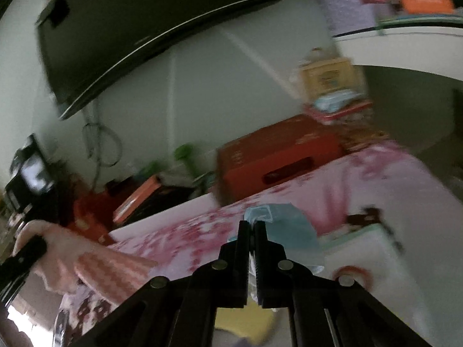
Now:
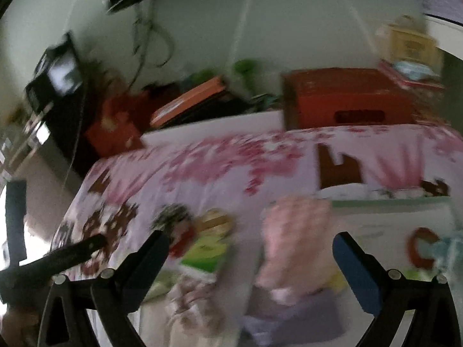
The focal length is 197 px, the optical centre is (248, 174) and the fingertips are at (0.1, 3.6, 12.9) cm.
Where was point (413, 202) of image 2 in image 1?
[332, 245]
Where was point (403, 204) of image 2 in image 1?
[321, 250]
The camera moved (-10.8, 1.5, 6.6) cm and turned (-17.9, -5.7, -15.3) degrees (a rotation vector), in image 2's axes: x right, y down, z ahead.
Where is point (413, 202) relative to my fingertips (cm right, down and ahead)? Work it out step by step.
In image 1: (332, 245)
Lens distortion: too large to triangulate
Estimated depth ≈ 20.6 cm
Right of the camera ≈ 23.5 cm
Down from the camera ≈ 4.0 cm
From the fingertips = (right, down, depth) − fingertips = (23.5, 4.0, 20.6) − (0.1, 3.6, 12.9) = (23.4, 0.4, 7.7) cm
Between the fingers? no
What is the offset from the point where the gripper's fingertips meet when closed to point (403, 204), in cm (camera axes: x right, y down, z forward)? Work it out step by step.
In image 1: (321, 250)
Lens distortion: too large to triangulate
Estimated depth ≈ 21.2 cm
Right of the camera ≈ 21.7 cm
Down from the camera ≈ 4.1 cm
From the fingertips = (right, down, depth) − fingertips = (21.7, 4.1, 21.2) − (0.1, 3.6, 12.9) = (21.6, 0.5, 8.3) cm
Between the fingers? no
